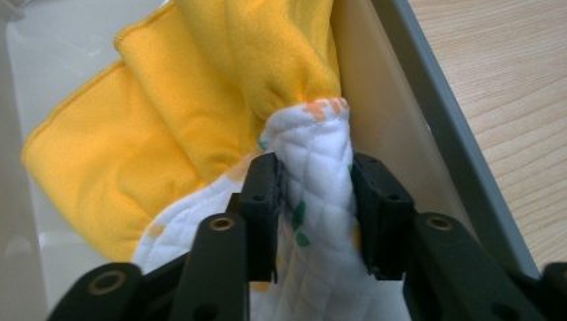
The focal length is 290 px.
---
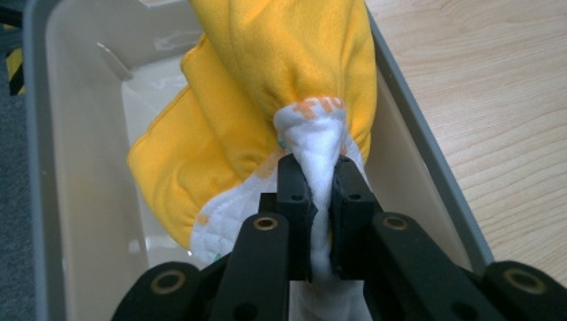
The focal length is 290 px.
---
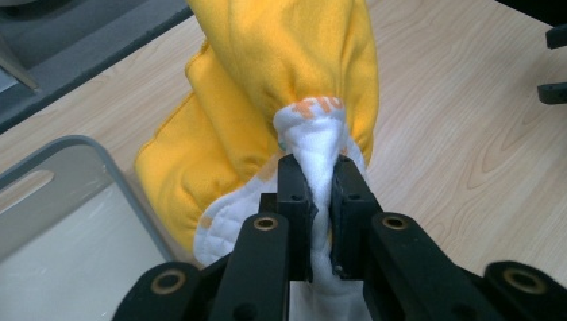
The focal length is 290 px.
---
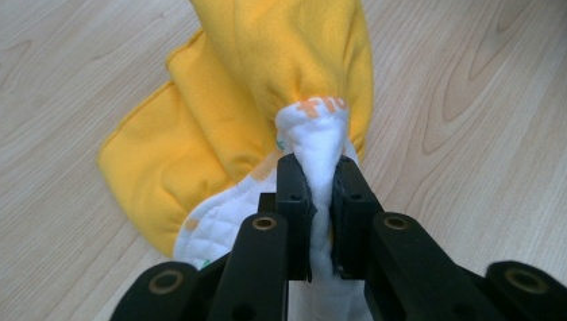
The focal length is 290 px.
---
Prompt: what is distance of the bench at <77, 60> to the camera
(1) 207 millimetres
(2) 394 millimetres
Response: (1)

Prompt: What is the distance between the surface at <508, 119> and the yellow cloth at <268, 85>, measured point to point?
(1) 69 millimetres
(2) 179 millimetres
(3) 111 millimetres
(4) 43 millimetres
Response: (2)

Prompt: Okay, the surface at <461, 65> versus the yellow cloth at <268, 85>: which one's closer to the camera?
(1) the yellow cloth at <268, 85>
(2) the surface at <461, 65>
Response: (1)

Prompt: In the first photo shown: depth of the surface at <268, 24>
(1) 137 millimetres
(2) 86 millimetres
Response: (2)

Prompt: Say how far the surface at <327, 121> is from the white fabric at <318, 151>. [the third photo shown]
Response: 10 millimetres

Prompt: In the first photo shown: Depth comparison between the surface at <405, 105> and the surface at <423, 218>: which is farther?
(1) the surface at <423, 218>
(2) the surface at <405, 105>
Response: (2)

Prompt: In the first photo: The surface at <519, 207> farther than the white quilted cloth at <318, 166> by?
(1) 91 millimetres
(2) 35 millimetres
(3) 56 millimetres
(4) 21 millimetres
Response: (1)

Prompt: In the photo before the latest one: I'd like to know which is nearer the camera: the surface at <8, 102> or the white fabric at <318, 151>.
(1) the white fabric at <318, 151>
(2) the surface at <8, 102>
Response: (1)

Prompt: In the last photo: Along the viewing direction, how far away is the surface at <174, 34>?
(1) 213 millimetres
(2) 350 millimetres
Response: (1)

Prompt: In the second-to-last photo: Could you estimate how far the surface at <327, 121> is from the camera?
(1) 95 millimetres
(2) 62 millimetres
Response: (1)

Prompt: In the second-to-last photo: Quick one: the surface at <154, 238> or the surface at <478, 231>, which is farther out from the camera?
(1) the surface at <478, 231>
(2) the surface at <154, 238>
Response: (1)

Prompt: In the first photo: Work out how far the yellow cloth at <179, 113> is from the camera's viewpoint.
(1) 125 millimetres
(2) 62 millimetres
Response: (1)

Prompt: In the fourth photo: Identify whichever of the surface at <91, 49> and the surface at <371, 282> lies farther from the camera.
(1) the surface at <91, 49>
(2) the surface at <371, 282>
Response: (1)

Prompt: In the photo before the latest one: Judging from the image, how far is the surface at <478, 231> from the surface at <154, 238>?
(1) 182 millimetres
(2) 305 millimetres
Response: (2)

